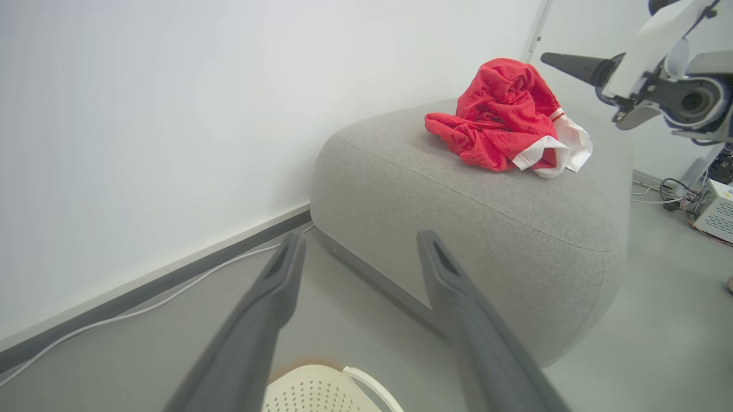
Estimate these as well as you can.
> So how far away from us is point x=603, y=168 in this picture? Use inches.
20.1 inches or so.
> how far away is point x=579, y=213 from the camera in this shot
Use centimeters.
38.2 centimeters.
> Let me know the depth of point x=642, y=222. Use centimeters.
Maybe 112.1 centimeters.
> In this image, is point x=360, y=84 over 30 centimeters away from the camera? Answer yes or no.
yes
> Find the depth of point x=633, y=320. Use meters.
It's about 0.695 meters away.
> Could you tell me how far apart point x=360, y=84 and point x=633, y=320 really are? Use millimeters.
It comes to 952 millimeters.
